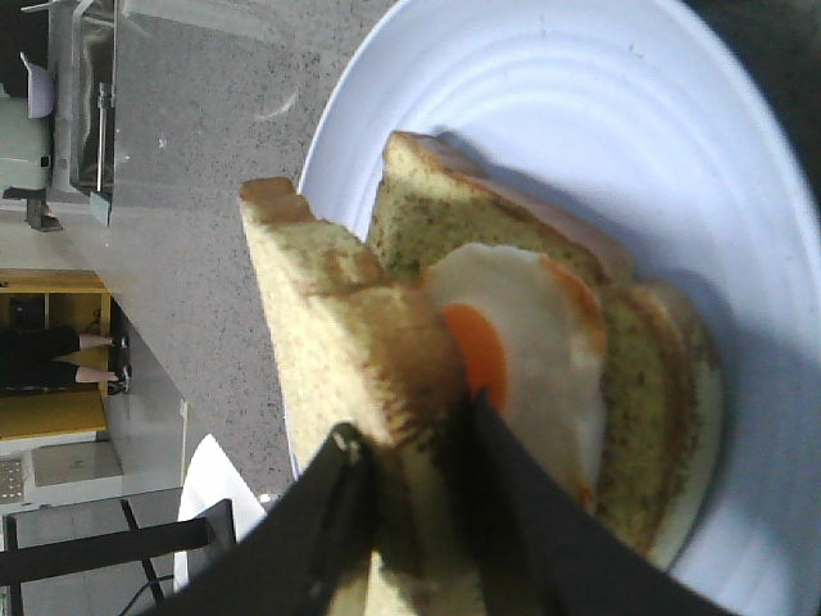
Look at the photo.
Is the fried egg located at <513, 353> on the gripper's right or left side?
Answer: Looks like right.
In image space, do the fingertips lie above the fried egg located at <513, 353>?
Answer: No.
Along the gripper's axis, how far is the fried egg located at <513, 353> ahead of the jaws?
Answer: Roughly 3.2 cm.
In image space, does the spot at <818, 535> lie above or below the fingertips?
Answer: In the frame, the spot at <818, 535> is below the fingertips.
